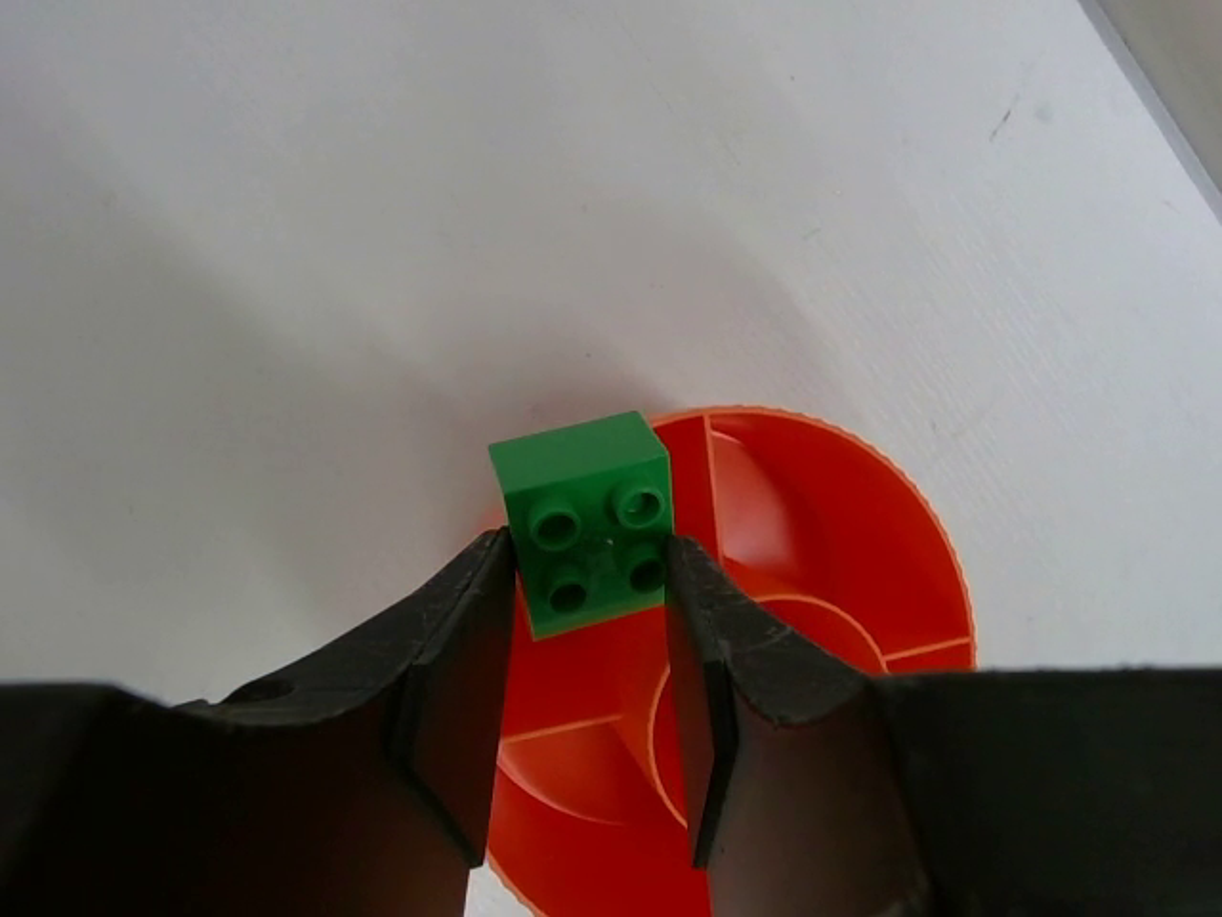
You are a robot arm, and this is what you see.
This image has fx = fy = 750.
How wide does the hand have to open to take the green brick? 31 mm.
What depth would a depth sensor at the camera report for the orange divided bowl? 269 mm.
In this picture, how far from the camera is the green brick? 141 mm.
